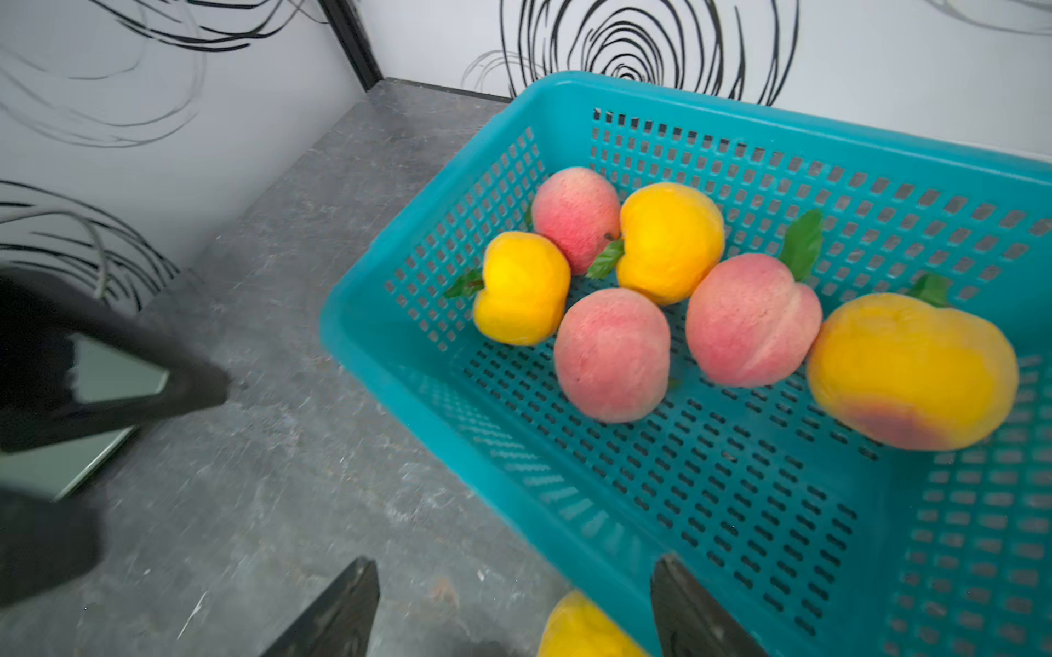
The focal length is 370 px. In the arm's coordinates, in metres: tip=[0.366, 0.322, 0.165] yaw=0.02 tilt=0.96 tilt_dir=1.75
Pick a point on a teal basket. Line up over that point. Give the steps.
Teal basket: pixel (860, 548)
Going straight down, the gripper lands at: (559, 536)
Offset right in the picture: about 0.150 m
Offset up in the picture: about -0.004 m
Picture right, in the arm's axes = (cos(yaw), sin(yaw)) = (cos(0.02), sin(0.02)) = (1.000, 0.020)
Picture up, in the arm's axes = (-sin(yaw), cos(yaw)) = (-0.020, 1.000)
Move = offset right * picture right + offset up * picture up = 0.150 * (1.000, 0.020) + (-0.004) * (-0.020, 1.000) = (0.150, -0.001) m
New position = tip + move = (0.366, 0.322) + (0.150, -0.001) = (0.516, 0.321) m
Length of the move = sqrt(0.150^2 + (-0.001)^2) = 0.150 m
Lined up before moving (within 0.02 m)? 0.150 >= 0.02, so no
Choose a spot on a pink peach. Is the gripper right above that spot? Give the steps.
Pink peach: pixel (575, 203)
Going straight down, the gripper lands at: (559, 536)
Offset right in the picture: about 0.015 m
Offset up in the picture: about 0.197 m
Picture right, in the arm's axes = (cos(yaw), sin(yaw)) = (cos(0.02), sin(0.02)) = (1.000, 0.020)
Picture up, in the arm's axes = (-sin(yaw), cos(yaw)) = (-0.020, 1.000)
Move = offset right * picture right + offset up * picture up = 0.015 * (1.000, 0.020) + 0.197 * (-0.020, 1.000) = (0.011, 0.197) m
New position = tip + move = (0.366, 0.322) + (0.011, 0.197) = (0.377, 0.519) m
Length of the move = sqrt(0.011^2 + 0.197^2) = 0.197 m
Lined up (within 0.02 m)? 0.197 >= 0.02, so no
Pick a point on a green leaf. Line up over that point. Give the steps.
Green leaf: pixel (801, 249)
Going straight down, the gripper lands at: (559, 536)
Offset right in the picture: about 0.137 m
Offset up in the picture: about 0.134 m
Picture right, in the arm's axes = (cos(yaw), sin(yaw)) = (cos(0.02), sin(0.02)) = (1.000, 0.020)
Picture up, in the arm's axes = (-sin(yaw), cos(yaw)) = (-0.020, 1.000)
Move = offset right * picture right + offset up * picture up = 0.137 * (1.000, 0.020) + 0.134 * (-0.020, 1.000) = (0.134, 0.137) m
New position = tip + move = (0.366, 0.322) + (0.134, 0.137) = (0.500, 0.459) m
Length of the move = sqrt(0.134^2 + 0.137^2) = 0.192 m
Lined up before moving (within 0.02 m)? 0.192 >= 0.02, so no
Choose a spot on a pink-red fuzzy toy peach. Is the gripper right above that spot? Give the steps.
Pink-red fuzzy toy peach: pixel (615, 338)
Going straight down, the gripper lands at: (559, 536)
Offset right in the picture: about 0.032 m
Offset up in the picture: about 0.095 m
Picture right, in the arm's axes = (cos(yaw), sin(yaw)) = (cos(0.02), sin(0.02)) = (1.000, 0.020)
Picture up, in the arm's axes = (-sin(yaw), cos(yaw)) = (-0.020, 1.000)
Move = offset right * picture right + offset up * picture up = 0.032 * (1.000, 0.020) + 0.095 * (-0.020, 1.000) = (0.030, 0.096) m
New position = tip + move = (0.366, 0.322) + (0.030, 0.096) = (0.396, 0.418) m
Length of the move = sqrt(0.030^2 + 0.096^2) = 0.101 m
Lined up (within 0.02 m)? 0.101 >= 0.02, so no
